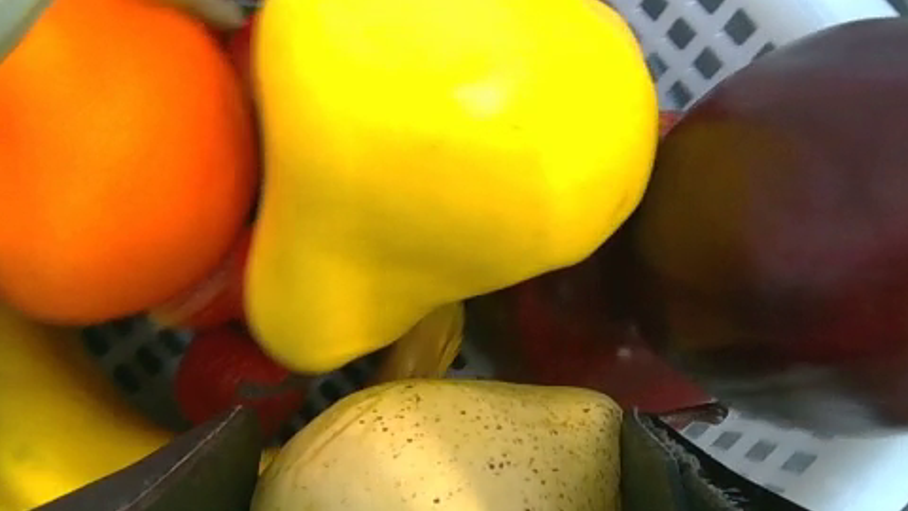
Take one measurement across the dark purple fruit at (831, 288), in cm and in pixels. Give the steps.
Physical span ≈ 6.8 cm
Endpoints: (831, 29), (831, 430)
Apparent span = 430 - 29 = 401 px
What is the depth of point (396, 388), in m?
0.132
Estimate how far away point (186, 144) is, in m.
0.139
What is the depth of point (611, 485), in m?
0.134
